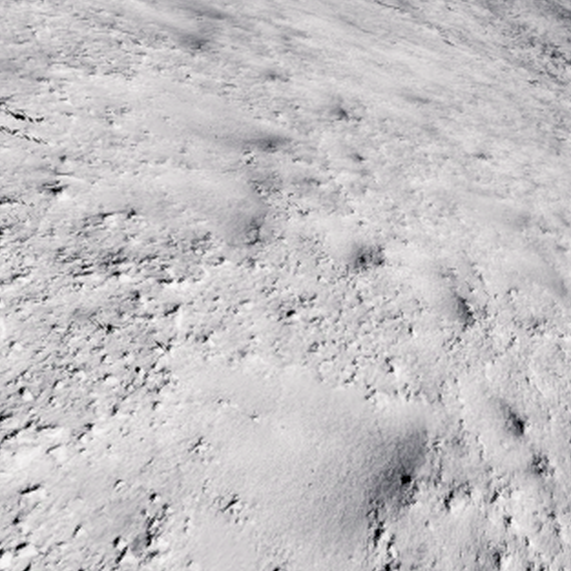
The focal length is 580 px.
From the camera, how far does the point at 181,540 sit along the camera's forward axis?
294 centimetres

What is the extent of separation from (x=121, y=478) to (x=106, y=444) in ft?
0.67

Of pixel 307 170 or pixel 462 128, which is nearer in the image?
pixel 307 170

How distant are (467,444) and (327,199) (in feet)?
9.90

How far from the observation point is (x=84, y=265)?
160 inches

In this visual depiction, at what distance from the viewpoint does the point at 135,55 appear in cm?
685

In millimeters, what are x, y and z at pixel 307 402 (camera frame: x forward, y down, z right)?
(3870, 743, 171)

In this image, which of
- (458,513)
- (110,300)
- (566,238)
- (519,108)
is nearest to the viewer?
(458,513)

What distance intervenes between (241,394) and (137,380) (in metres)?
0.60

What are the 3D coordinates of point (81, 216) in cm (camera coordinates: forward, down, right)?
(443, -51, -138)

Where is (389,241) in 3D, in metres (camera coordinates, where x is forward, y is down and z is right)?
(6.01, -0.47, 1.11)

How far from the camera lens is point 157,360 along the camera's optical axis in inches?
145

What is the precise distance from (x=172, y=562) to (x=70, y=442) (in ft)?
2.51

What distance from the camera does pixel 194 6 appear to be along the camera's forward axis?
9.36 meters

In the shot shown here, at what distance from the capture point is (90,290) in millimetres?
3921

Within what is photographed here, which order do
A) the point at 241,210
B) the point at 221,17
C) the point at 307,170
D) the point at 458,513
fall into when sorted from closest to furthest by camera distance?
the point at 458,513 < the point at 241,210 < the point at 307,170 < the point at 221,17

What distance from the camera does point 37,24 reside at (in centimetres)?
633

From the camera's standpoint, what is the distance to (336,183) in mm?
6556

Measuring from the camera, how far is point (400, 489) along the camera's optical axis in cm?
360

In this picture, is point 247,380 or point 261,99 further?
point 261,99

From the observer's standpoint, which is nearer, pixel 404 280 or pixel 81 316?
pixel 81 316

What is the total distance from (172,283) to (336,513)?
189 centimetres

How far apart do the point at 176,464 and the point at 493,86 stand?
1720 centimetres
